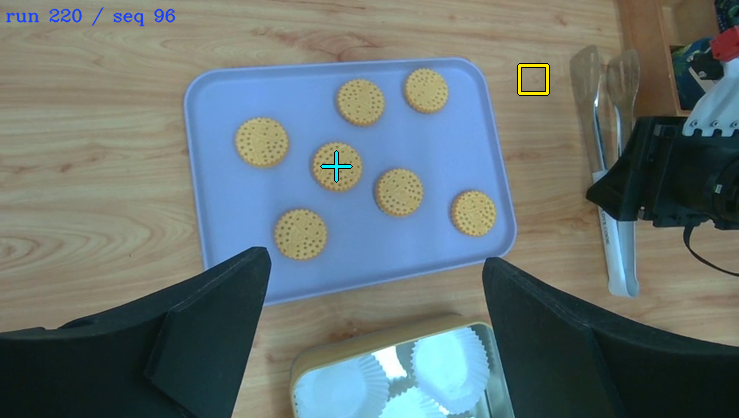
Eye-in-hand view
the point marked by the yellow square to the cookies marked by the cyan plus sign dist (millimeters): 263
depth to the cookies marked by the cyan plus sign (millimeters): 364
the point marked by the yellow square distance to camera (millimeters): 443
